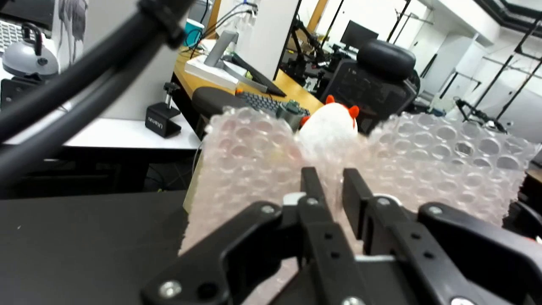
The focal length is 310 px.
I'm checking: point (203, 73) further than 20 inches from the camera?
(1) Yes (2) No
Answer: 1
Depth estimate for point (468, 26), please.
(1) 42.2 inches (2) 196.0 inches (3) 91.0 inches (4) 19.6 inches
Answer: 2
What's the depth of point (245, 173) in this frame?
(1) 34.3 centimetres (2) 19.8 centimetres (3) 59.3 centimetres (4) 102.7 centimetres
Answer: 2
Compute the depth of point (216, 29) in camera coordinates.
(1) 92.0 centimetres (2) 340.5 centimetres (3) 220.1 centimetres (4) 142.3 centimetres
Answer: 4
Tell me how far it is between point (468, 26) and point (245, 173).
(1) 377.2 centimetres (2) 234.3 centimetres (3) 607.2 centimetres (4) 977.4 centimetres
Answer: 3
